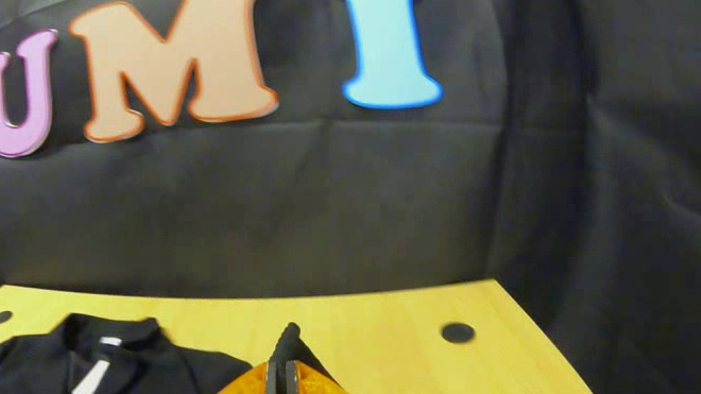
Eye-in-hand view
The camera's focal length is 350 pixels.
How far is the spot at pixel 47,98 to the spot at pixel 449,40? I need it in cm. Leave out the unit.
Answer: 77.6
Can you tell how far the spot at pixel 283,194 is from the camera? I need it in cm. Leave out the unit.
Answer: 58.0
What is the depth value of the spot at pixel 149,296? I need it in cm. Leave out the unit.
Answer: 60.1
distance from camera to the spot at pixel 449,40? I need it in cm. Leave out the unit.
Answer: 56.3
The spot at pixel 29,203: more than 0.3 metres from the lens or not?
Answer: yep
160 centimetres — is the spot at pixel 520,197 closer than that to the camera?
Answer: yep
